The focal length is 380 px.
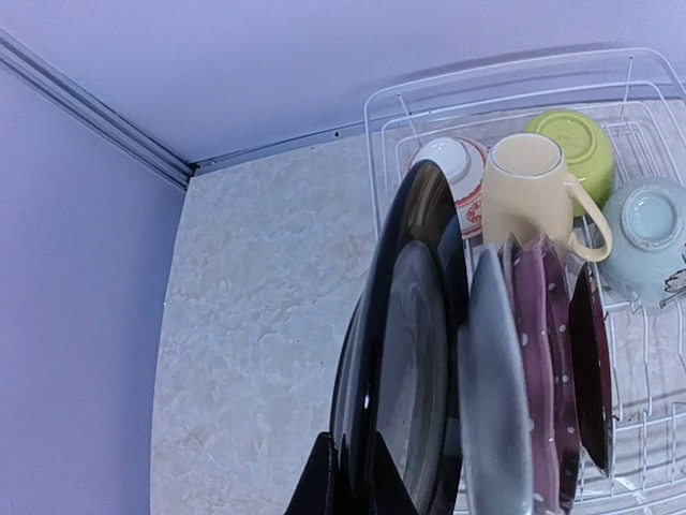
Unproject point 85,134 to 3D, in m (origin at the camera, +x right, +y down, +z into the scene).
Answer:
(-0.385, -0.183, 0.452)

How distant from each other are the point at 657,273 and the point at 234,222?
0.497 meters

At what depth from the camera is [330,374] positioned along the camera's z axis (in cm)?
38.7

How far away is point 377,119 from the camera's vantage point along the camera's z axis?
0.477 meters

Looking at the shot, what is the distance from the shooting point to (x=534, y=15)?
11.84 inches

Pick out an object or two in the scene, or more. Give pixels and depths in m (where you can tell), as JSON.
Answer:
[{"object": "dark red plate", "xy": [592, 365], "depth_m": 0.176}, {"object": "lime green bowl", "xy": [579, 150], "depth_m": 0.285}, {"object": "pale yellow mug", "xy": [525, 193], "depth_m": 0.242}, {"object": "pinkish bowl", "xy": [456, 177]}, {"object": "pink dotted plate", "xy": [541, 354], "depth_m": 0.152}, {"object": "pale green bowl", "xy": [649, 231], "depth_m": 0.223}]

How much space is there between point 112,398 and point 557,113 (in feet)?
2.141

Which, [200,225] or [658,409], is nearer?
[658,409]

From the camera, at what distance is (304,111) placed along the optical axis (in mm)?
484

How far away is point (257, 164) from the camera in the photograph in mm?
535

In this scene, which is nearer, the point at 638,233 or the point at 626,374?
the point at 638,233

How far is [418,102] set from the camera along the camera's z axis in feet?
1.466

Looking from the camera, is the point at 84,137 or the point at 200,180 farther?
the point at 200,180

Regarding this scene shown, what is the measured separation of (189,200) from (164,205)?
60 mm

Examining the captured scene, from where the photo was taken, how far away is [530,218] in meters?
0.250

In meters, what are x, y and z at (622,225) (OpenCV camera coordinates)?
(0.219, -0.026, 0.243)

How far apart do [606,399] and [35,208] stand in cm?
60.5

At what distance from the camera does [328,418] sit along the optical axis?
0.371 meters
